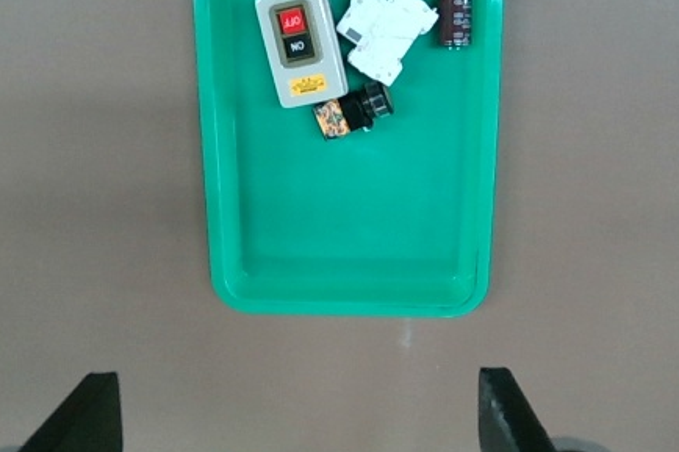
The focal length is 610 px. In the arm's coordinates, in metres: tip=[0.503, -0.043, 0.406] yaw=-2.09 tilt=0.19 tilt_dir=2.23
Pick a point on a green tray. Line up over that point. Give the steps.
Green tray: at (365, 222)
Going straight down, the gripper lands at: (361, 108)
Gap right in the image ≈ 0.001 m
Gap up in the image ≈ -0.118 m
Image right, in the arm's axes = (cos(yaw), sin(yaw)) = (cos(-2.09), sin(-2.09)) = (-0.496, -0.868)
Image up, in the arm's axes = (-sin(yaw), cos(yaw)) = (0.868, -0.496)
Move = gap right * image right + gap up * image up = 0.001 * (-0.496, -0.868) + (-0.118) * (0.868, -0.496) = (-0.103, 0.058) m
Goal = tip + move = (0.503, -0.043) + (-0.103, 0.058) = (0.400, 0.015) m
Length of the move = sqrt((-0.103)^2 + 0.058^2) = 0.118 m
Lined up already (within 0.02 m)? 0.118 >= 0.02, so no
